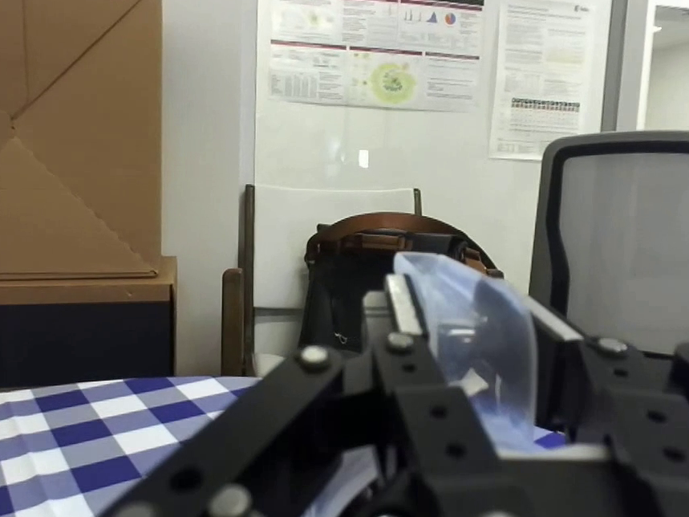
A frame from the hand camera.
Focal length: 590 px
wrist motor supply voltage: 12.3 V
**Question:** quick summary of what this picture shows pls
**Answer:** A black gripper holds a translucent plastic item over a blue and white checkered cloth, with chairs, a dark bag, a cardboard box and posters on the wall behind.

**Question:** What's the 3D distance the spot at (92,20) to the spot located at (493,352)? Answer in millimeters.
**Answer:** 1204mm or so.

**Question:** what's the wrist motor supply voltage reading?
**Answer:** The wrist motor supply voltage reads 12.3 V.

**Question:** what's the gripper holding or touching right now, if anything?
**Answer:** It's holding a clear, slightly bluish plastic item between its jaws.

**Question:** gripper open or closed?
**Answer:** Partly open, closed around an item

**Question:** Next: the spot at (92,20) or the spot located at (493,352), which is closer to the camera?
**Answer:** The spot located at (493,352) is in front.

